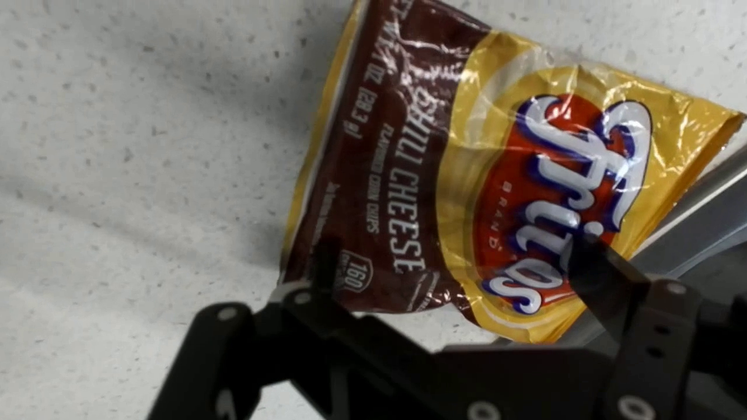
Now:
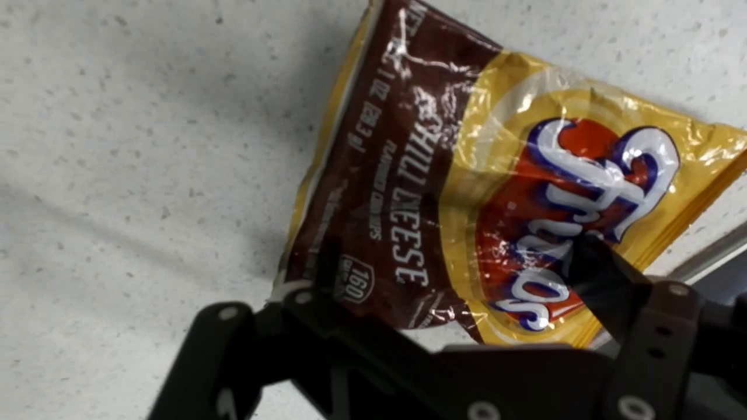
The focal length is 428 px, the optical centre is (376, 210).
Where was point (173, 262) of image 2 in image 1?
[171, 252]
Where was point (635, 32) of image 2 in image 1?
out of view
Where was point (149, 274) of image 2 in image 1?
[147, 265]
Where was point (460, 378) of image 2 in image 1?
on the gripper
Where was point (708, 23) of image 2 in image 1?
out of view
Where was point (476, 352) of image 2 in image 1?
on the gripper
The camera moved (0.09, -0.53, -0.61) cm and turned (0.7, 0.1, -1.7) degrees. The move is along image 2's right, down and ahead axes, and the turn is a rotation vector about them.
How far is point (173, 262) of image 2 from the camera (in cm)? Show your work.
Match in image 1: (171, 252)
Lens distortion: small
With the camera's turn undone = (171, 252) rotated by (-0.7, -0.1, 1.7) degrees = (169, 251)
Disparity in y = 251 - 262 = -11 px
Pixels from centre = 251 - 210 = 41 px
Depth = (focal length * move down - pixels from centre * move ahead) / disparity = (428 * (-0.53) - 41 * (-0.61)) / (-11) = (-226.84 - (-25.01)) / (-11) = -201.83 / (-11) = 18.3 cm
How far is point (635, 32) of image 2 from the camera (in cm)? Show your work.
Match in image 1: out of view, so can't triangulate
Depth ≈ 13.3 cm
